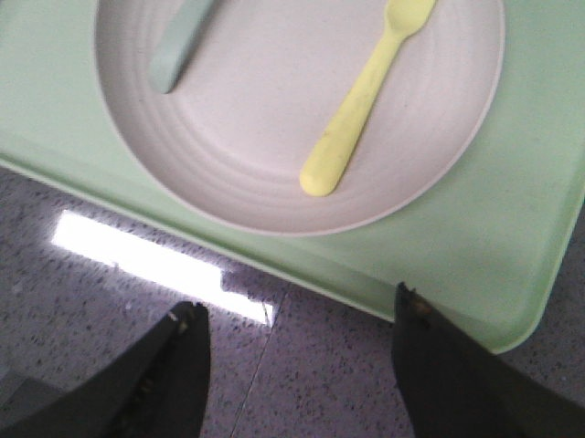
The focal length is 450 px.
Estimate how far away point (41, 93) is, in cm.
27.5
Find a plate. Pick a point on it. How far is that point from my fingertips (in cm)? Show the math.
Where the fingertips would meet: pixel (301, 331), depth ≈ 11.7 cm
Plate: pixel (226, 141), depth ≈ 27.1 cm
Ahead = object depth - fingertip depth = 27.1 - 11.7 = 15.4 cm
Right of the fingertips ≈ -4.1 cm
Down from the fingertips ≈ -7.2 cm
Straight-line distance = sqrt(ahead^2 + right^2 + down^2) = sqrt(15.4^2 + (-4.1)^2 + (-7.2)^2) = 17.5 cm
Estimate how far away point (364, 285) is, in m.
0.268
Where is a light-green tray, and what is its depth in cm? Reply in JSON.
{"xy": [478, 244], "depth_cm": 27.0}
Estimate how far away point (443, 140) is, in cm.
25.4
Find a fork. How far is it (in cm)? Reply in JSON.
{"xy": [405, 15], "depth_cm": 27.1}
